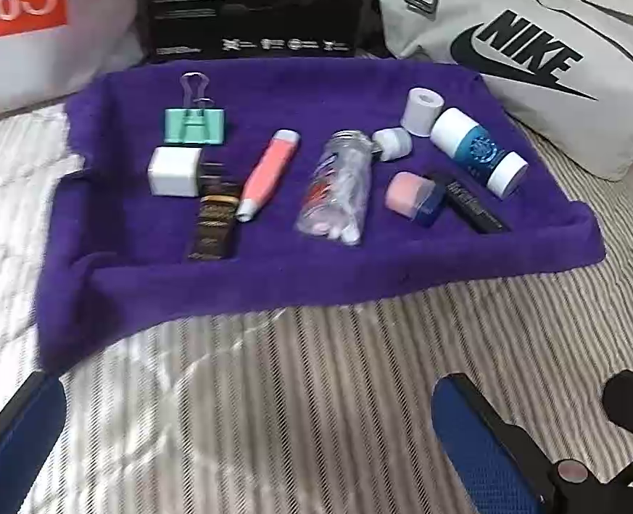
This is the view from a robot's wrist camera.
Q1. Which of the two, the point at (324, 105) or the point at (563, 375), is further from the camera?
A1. point at (324, 105)

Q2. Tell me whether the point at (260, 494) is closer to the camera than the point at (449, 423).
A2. no

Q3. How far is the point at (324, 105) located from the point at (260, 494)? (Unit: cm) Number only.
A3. 29.8

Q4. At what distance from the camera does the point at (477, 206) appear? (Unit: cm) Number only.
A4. 29.6

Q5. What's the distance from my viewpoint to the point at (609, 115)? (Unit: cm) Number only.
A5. 32.4

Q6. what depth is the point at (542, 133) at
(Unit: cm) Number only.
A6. 38.2

